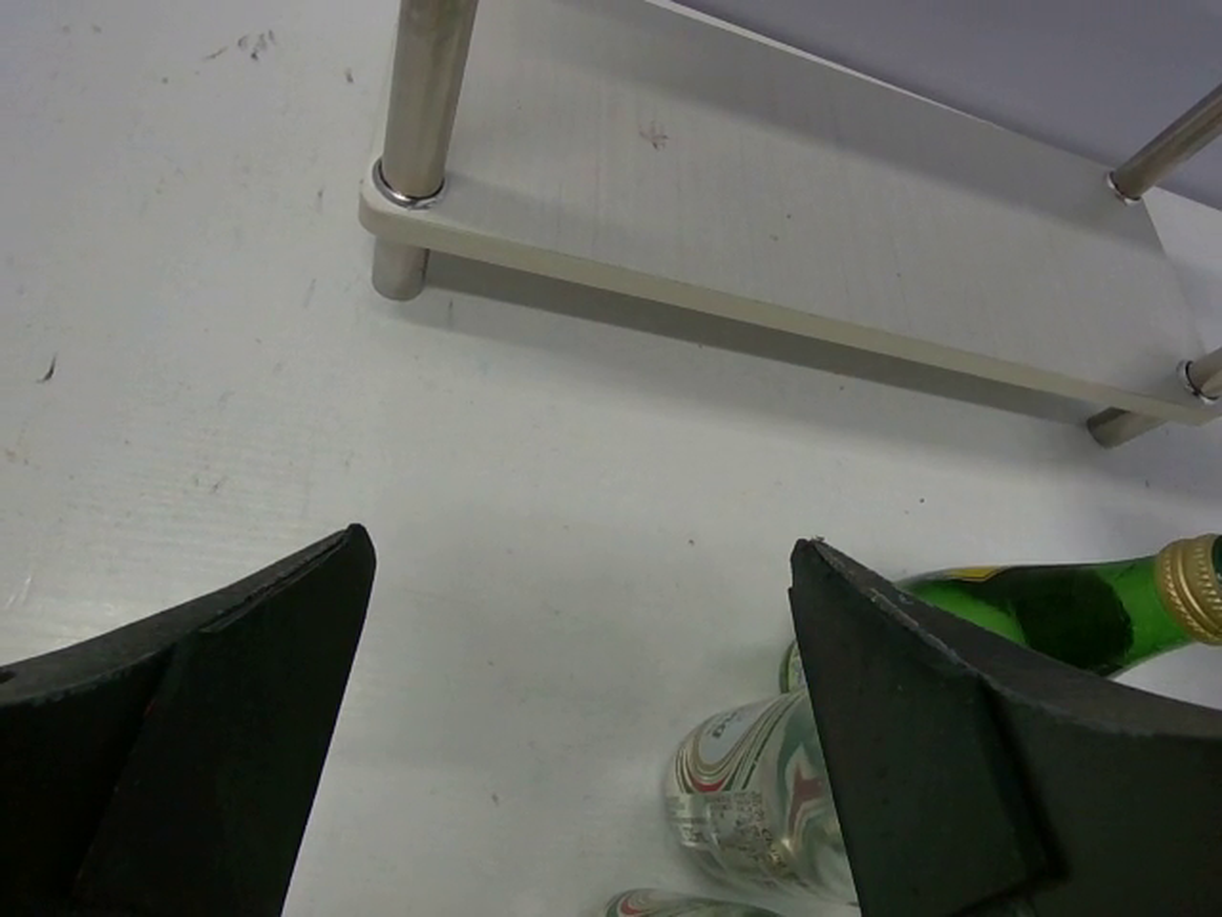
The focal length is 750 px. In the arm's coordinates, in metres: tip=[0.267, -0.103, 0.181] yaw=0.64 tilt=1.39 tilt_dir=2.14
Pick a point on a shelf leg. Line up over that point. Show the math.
Shelf leg: pixel (434, 27)
Spot straight below the gripper: (439, 700)
Gap right in the image: about -0.047 m
Gap up in the image: about 0.182 m
Image right, in the arm's axes = (cos(yaw), sin(yaw)) = (cos(0.64), sin(0.64)) = (0.802, 0.597)
Image up, in the arm's axes = (-sin(yaw), cos(yaw)) = (-0.597, 0.802)
Move = gap right * image right + gap up * image up = -0.047 * (0.802, 0.597) + 0.182 * (-0.597, 0.802) = (-0.146, 0.118) m
New position = tip + move = (0.267, -0.103) + (-0.146, 0.118) = (0.121, 0.015) m
Distance to move = sqrt((-0.146)^2 + 0.118^2) = 0.188 m
Lined up already (within 0.02 m)? 0.188 >= 0.02, so no
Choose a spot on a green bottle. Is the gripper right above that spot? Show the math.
Green bottle: pixel (1100, 619)
Spot straight below the gripper: (439, 700)
Gap right in the image: about 0.167 m
Gap up in the image: about 0.008 m
Image right, in the arm's axes = (cos(yaw), sin(yaw)) = (cos(0.64), sin(0.64)) = (0.802, 0.597)
Image up, in the arm's axes = (-sin(yaw), cos(yaw)) = (-0.597, 0.802)
Move = gap right * image right + gap up * image up = 0.167 * (0.802, 0.597) + 0.008 * (-0.597, 0.802) = (0.129, 0.106) m
New position = tip + move = (0.267, -0.103) + (0.129, 0.106) = (0.396, 0.003) m
Distance to move = sqrt(0.129^2 + 0.106^2) = 0.167 m
Lined up (within 0.02 m)? 0.167 >= 0.02, so no
